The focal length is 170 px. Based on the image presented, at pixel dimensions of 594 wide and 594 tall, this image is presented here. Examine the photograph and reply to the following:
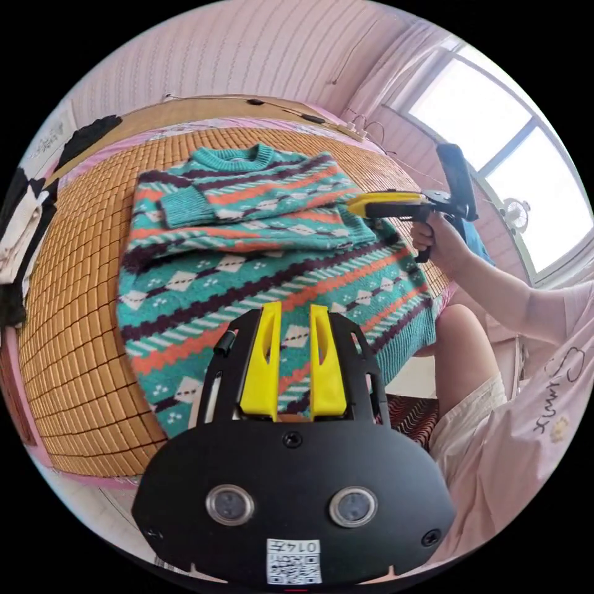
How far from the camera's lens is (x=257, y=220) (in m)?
0.270

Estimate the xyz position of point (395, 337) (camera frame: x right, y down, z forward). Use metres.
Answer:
(0.183, 0.065, 0.301)

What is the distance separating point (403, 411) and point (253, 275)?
0.538 meters

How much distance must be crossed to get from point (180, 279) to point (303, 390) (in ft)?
0.738

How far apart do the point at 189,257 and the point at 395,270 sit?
0.414 m

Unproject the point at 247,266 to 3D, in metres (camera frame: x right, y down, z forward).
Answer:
(-0.077, -0.054, 0.249)

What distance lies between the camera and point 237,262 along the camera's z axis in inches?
9.64

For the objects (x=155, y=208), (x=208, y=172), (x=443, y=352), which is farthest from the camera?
(x=443, y=352)

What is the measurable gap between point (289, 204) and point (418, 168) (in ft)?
5.698

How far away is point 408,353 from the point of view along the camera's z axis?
13.05 inches

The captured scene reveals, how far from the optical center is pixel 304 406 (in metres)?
0.209

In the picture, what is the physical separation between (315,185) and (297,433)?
43.9cm

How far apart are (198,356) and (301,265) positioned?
195 millimetres

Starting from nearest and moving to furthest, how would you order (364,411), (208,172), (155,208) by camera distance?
(364,411) < (155,208) < (208,172)

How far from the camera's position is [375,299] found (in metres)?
0.316

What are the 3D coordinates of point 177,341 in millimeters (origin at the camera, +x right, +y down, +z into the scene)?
(-150, 47, 181)

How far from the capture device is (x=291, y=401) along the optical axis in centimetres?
20.6

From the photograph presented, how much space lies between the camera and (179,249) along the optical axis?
0.194 metres

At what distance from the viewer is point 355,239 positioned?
0.322 meters

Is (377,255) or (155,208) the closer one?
(155,208)

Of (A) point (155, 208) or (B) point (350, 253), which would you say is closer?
(A) point (155, 208)

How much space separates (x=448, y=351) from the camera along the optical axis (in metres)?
0.382

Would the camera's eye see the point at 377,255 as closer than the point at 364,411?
No
